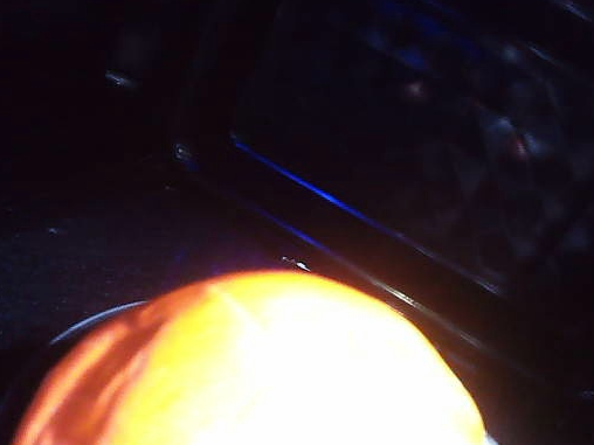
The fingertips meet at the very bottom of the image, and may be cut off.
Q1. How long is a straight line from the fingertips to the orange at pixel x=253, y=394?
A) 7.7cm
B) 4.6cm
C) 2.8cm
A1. C

